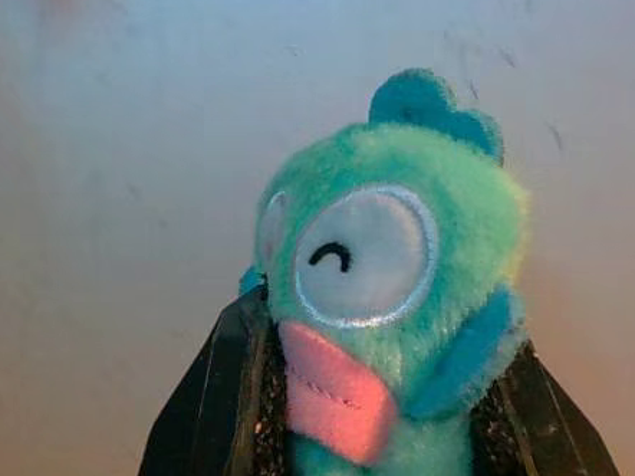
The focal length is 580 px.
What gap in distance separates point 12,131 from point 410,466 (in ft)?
0.666

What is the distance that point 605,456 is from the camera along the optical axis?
0.073 meters

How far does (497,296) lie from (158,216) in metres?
0.161

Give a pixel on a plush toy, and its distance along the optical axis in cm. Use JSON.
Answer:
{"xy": [391, 281], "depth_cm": 7.9}

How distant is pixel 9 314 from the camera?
0.779 feet

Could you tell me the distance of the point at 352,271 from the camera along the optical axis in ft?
0.267

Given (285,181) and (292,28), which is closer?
(285,181)

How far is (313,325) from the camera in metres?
0.080

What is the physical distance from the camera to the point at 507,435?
7.3 centimetres

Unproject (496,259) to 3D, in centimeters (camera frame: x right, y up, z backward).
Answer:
(2.4, -0.3, -7.9)

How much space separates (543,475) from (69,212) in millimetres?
198

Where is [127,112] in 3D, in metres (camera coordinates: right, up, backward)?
(-0.068, 0.045, -0.206)

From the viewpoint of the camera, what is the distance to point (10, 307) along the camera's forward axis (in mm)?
236

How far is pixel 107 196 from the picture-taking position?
216mm

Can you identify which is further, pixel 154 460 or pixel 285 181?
pixel 285 181

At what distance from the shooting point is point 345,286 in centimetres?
8.1

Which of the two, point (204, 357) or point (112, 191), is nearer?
point (204, 357)
